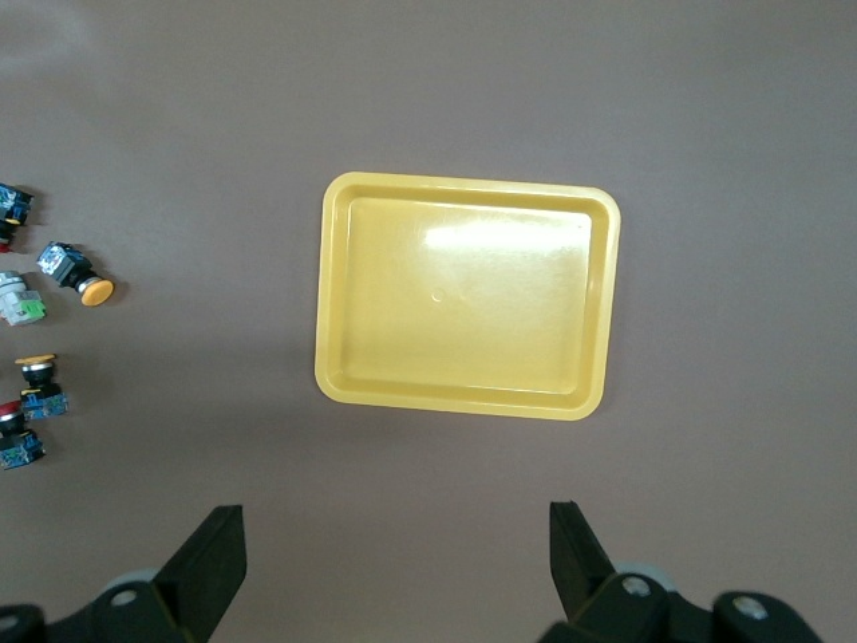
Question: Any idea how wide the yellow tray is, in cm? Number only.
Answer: 32.9

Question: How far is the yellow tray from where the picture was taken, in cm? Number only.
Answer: 61.1

